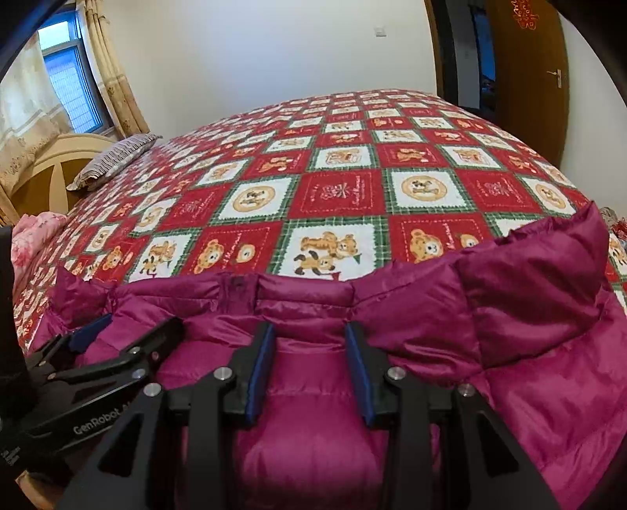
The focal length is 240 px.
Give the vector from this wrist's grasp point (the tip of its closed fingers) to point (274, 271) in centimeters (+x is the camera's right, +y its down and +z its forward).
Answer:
(-2.6, -3.3, 6.0)

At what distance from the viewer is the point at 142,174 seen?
615mm

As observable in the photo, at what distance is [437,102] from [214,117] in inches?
73.36

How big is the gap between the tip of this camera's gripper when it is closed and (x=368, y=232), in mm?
108

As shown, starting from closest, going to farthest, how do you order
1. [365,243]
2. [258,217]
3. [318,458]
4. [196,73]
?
1. [318,458]
2. [365,243]
3. [258,217]
4. [196,73]

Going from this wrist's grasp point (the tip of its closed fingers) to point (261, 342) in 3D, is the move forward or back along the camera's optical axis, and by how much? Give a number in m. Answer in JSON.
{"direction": "back", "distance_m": 0.035}

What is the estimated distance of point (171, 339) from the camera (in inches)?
4.73

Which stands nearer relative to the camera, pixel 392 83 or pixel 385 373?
pixel 385 373

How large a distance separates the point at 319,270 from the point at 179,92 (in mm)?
2336

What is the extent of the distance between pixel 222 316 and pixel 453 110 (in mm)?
752

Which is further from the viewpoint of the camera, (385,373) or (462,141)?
(462,141)

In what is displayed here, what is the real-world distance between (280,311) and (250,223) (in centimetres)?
14.1

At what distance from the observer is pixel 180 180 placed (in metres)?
0.41

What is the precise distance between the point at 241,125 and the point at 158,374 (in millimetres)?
844

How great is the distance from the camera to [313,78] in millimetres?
1472

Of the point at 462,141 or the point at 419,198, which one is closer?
the point at 419,198

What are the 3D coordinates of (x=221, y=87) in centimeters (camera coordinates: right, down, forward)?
(-70.8, -151.4, 151.0)

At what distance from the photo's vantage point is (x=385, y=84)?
144.9 cm

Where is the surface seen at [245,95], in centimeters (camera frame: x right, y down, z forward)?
(-51.0, -142.8, 158.4)

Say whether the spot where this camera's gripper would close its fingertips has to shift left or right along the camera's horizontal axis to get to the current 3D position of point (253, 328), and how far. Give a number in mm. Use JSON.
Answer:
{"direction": "left", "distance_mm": 29}

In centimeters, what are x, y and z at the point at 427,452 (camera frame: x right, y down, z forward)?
(2.9, 4.4, 3.9)

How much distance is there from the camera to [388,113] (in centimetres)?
47.0

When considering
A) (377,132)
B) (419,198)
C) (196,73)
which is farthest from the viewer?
(196,73)

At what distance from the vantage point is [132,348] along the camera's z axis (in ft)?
0.33

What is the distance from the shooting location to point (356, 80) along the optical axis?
1.46 m

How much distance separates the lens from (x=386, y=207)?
216mm

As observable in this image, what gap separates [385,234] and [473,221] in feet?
0.29
